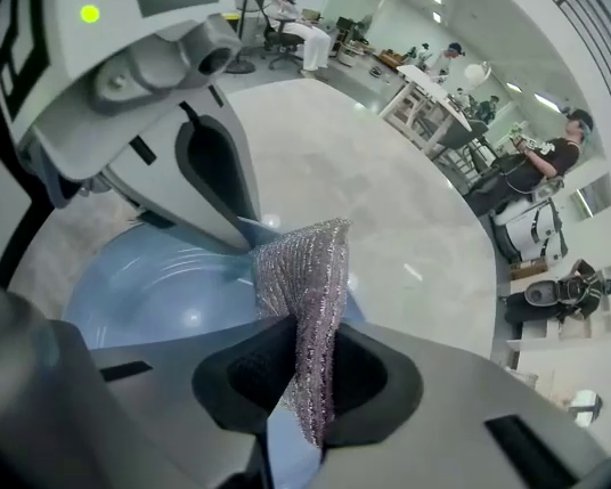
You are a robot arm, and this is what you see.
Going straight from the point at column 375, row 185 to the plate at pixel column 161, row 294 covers 28 centimeters.
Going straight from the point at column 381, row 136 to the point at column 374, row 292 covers 30 centimeters.
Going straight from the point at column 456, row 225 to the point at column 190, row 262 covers 43 centimeters.
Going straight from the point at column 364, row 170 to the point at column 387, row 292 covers 18 centimeters.
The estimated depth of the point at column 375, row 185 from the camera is 24 centimeters.
